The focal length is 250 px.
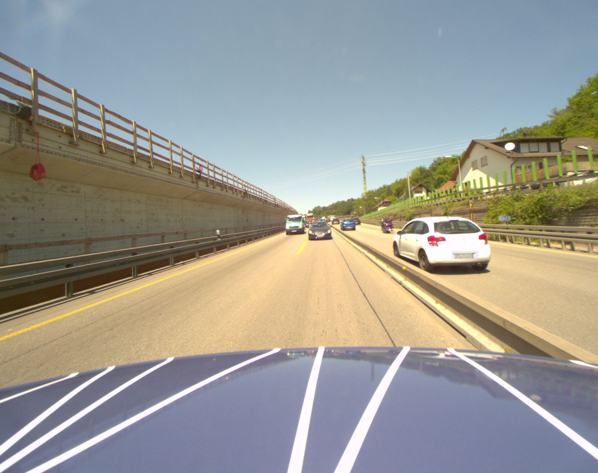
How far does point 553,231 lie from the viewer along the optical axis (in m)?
9.49

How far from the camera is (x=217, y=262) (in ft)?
37.9

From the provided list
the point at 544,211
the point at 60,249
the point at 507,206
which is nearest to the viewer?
the point at 60,249

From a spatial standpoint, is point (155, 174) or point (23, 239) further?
point (155, 174)

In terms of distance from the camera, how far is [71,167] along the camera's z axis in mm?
9175

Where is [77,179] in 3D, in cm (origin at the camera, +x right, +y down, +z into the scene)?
(-810, -212, 1002)

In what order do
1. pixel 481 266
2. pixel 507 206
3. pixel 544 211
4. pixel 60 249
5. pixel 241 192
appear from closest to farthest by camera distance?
pixel 481 266 < pixel 60 249 < pixel 544 211 < pixel 507 206 < pixel 241 192

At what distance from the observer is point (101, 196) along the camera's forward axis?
37.7ft

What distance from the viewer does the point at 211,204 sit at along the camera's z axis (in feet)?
71.9

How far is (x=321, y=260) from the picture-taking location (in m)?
10.4

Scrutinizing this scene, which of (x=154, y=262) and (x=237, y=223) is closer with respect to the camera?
(x=154, y=262)

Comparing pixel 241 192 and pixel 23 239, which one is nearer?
pixel 23 239

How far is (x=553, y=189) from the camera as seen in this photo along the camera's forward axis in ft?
35.6

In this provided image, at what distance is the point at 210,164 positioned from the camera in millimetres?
19661

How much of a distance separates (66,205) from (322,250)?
1063 cm

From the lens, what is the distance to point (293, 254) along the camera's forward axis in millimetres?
12420

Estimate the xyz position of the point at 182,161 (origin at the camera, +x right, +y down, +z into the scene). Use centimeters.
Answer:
(-688, -453, 1558)

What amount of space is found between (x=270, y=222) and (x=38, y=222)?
36.9 m

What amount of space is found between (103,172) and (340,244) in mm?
12327

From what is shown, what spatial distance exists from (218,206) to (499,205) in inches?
846

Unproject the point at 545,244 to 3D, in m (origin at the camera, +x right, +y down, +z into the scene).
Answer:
(11.79, 0.39, 10.97)

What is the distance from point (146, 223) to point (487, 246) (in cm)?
1516

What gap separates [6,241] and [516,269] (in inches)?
524
